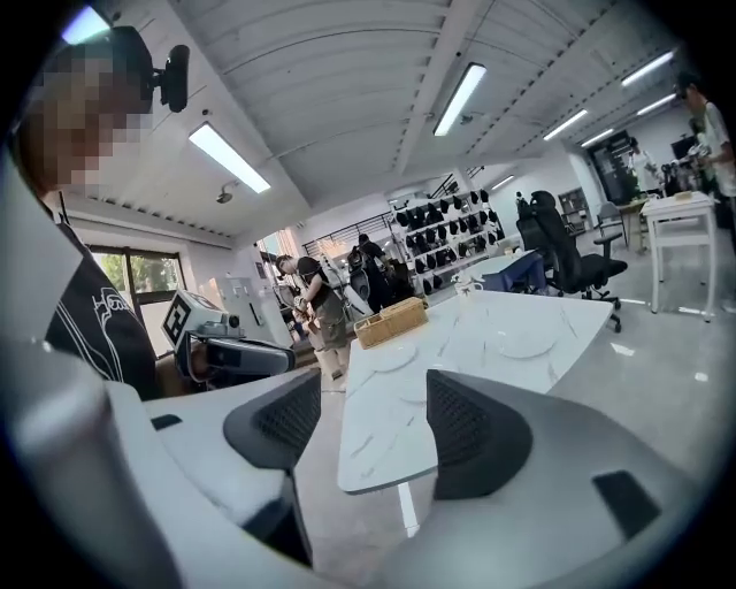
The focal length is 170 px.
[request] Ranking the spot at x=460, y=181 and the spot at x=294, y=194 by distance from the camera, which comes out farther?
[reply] the spot at x=460, y=181
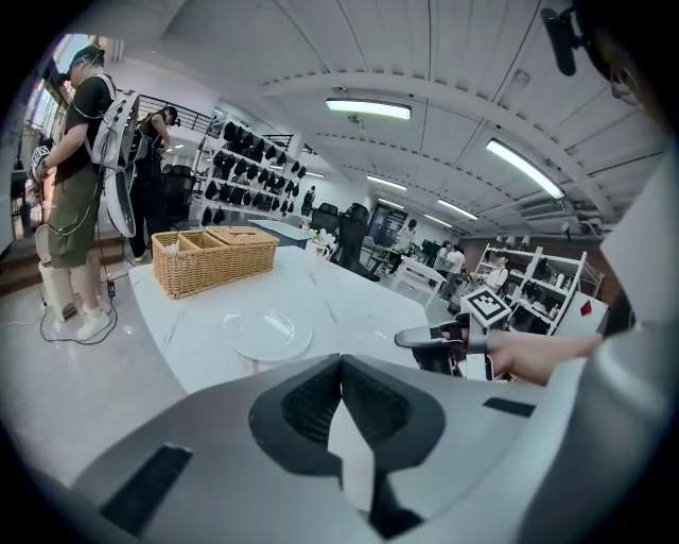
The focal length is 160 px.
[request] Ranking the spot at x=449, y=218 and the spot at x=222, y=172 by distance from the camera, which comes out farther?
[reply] the spot at x=449, y=218
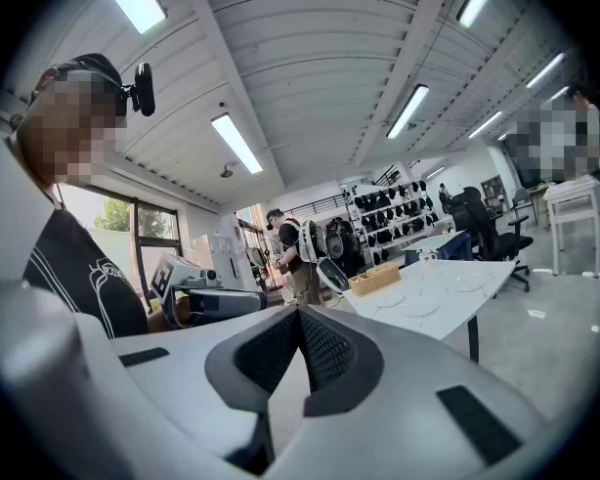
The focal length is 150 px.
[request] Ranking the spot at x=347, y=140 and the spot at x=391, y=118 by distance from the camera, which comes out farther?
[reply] the spot at x=347, y=140
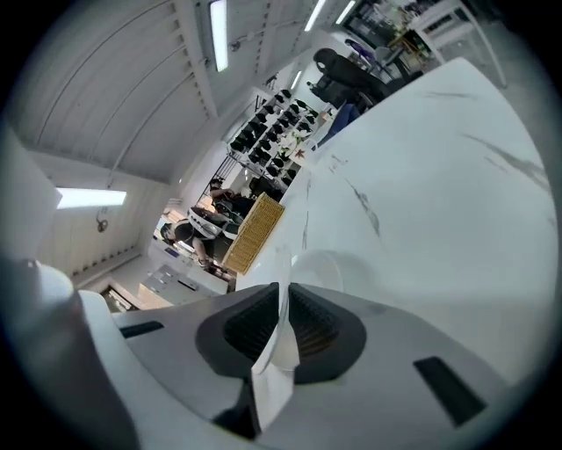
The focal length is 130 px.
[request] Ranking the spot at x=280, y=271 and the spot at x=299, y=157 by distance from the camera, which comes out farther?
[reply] the spot at x=299, y=157
